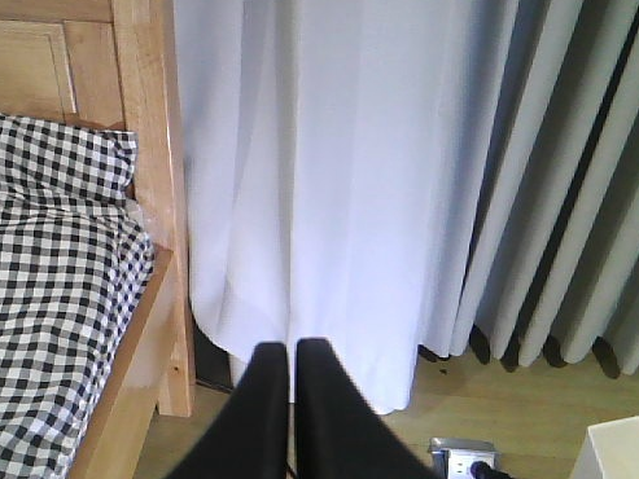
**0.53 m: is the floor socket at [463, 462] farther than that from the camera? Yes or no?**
Yes.

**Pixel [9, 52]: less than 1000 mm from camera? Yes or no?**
Yes.

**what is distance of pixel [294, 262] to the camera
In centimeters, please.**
104.1 cm.

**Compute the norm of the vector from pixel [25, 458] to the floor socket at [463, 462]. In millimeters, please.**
840 mm.

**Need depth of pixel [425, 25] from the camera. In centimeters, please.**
90.3 cm.

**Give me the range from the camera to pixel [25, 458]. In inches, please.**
22.6 in.

